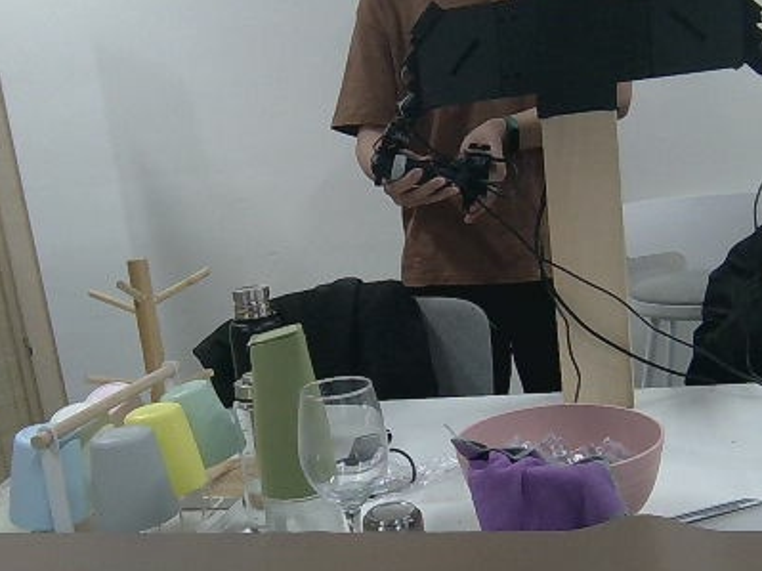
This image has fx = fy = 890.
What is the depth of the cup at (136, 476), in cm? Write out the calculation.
True size ≈ 6.5 cm
Endpoints: (91, 488), (165, 469)
Apparent size = √((165 - 91)² + (488 - 469)²) = 76 px
Distance from the camera = focal length · true size / apparent size = 890 · 6.5 / 76 = 76.1 cm
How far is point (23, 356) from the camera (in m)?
2.02
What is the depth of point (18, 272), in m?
2.05
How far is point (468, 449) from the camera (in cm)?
78.5
